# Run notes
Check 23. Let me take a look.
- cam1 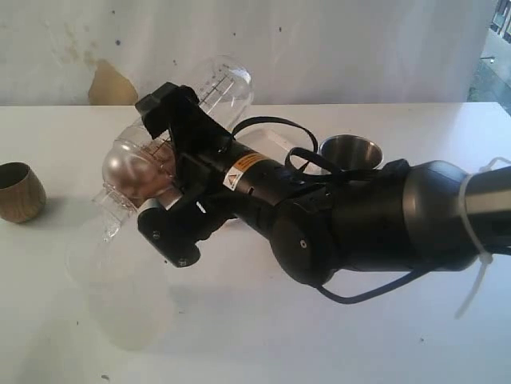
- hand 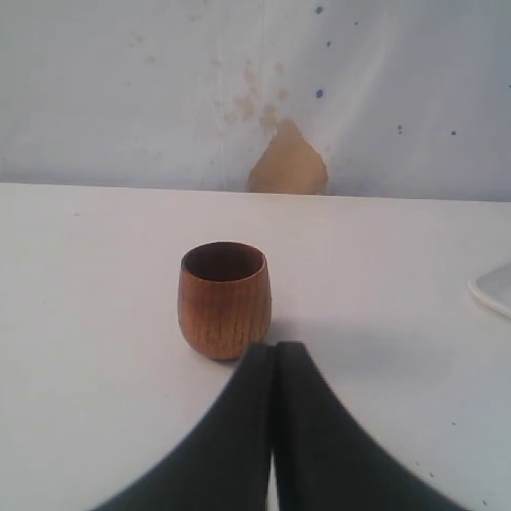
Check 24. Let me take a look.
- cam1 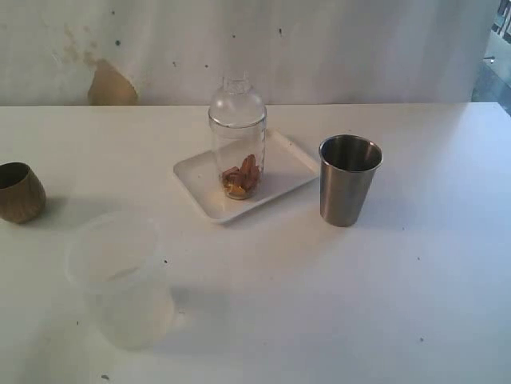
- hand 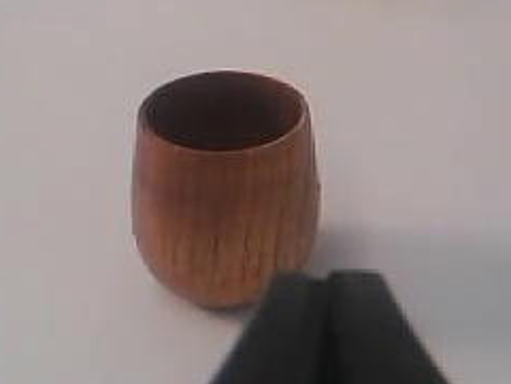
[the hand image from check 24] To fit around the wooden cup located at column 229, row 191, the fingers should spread 0.071 meters.
